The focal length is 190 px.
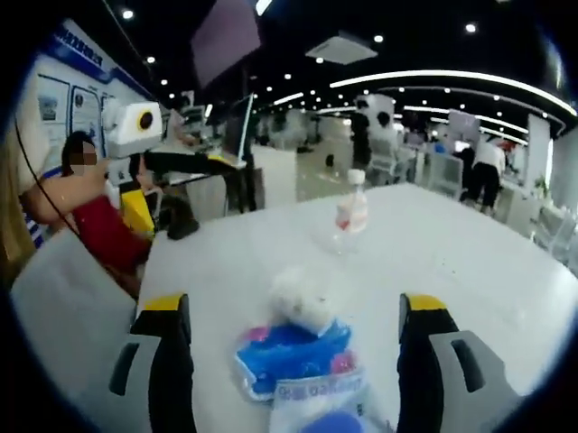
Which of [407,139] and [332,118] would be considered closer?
[407,139]

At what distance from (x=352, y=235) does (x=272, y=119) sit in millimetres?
5091

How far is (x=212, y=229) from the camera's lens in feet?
1.63

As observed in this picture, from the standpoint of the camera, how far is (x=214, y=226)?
1.672 ft

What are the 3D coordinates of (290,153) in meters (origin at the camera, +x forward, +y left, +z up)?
(2.033, 0.031, 0.648)

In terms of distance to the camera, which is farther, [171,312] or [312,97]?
[312,97]

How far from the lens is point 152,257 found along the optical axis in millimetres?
363

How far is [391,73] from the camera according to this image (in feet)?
9.89

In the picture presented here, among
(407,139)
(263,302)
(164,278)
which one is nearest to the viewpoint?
(263,302)

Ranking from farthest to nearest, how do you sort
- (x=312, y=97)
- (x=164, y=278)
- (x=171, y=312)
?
(x=312, y=97) → (x=164, y=278) → (x=171, y=312)

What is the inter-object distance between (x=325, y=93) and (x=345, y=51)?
231.0cm

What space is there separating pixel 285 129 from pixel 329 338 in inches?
209.58

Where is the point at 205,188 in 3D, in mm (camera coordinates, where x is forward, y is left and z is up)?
(1662, 823, 234)

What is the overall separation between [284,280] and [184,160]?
209 millimetres

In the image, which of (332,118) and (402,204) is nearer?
(402,204)

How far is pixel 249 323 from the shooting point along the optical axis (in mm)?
239

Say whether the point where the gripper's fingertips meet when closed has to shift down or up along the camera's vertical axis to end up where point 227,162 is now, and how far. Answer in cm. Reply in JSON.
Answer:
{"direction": "up", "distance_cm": 12.5}

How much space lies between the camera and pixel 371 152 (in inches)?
106.62

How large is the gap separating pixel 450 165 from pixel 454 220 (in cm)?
179.4

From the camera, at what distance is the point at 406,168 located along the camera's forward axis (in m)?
2.74

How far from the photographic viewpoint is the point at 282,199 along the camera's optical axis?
7.094 ft

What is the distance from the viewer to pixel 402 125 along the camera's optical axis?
2769mm

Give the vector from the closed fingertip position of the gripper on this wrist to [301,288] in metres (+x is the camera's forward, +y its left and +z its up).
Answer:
(0.098, 0.001, -0.038)

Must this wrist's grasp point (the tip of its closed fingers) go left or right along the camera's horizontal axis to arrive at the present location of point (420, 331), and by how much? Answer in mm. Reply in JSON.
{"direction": "right", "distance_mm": 45}

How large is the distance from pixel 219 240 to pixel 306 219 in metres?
0.24

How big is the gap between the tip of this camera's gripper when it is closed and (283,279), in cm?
11.6

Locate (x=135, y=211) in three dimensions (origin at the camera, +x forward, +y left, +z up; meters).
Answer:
(0.112, 0.122, 0.001)
